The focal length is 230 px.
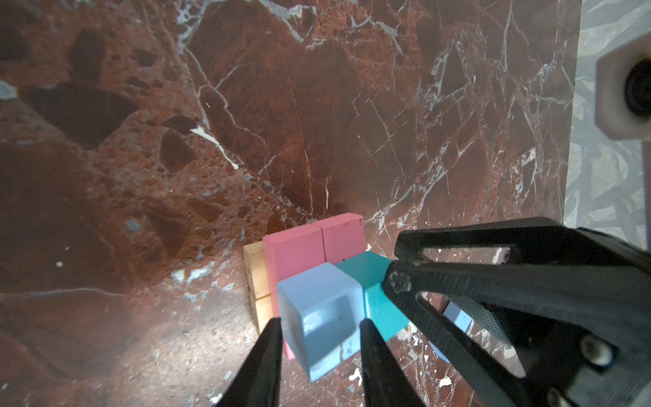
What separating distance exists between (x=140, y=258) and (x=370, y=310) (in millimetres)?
109

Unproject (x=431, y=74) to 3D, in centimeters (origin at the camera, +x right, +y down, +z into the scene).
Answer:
(9.4, -10.5, 20.0)

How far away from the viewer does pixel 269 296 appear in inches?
4.94

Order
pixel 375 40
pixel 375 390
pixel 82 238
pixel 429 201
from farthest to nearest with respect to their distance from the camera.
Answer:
pixel 429 201
pixel 375 40
pixel 82 238
pixel 375 390

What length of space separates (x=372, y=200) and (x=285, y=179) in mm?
73

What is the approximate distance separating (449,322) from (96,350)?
155 millimetres

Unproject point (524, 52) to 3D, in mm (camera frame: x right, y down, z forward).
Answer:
(253, -178, 289)

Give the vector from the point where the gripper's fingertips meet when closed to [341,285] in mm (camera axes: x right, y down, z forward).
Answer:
(8, -17, 5)

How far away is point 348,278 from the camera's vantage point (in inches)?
4.08

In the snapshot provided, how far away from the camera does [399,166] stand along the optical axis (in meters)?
0.191

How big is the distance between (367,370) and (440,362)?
0.238 m

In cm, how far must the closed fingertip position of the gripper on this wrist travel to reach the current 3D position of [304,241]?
4.1

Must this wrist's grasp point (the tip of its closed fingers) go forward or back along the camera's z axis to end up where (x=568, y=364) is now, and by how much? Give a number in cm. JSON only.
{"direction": "back", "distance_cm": 2.0}

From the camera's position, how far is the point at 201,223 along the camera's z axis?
0.118 m

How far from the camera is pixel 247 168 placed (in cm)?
12.7

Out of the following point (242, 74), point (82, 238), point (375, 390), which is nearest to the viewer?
point (375, 390)

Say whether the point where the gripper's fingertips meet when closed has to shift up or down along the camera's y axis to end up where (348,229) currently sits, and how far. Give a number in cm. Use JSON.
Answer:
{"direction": "up", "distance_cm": 3.6}

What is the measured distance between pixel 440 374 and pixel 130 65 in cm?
35.8

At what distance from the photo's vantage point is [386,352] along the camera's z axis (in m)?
0.073

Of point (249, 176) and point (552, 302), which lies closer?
point (552, 302)

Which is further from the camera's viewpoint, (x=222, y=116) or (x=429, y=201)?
(x=429, y=201)

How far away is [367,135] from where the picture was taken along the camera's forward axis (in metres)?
0.169

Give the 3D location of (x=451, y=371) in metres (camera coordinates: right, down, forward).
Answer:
(0.151, 0.187, 0.270)

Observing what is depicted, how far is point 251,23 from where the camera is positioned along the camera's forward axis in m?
0.121

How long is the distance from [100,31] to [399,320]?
0.177 m

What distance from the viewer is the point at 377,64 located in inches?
6.60
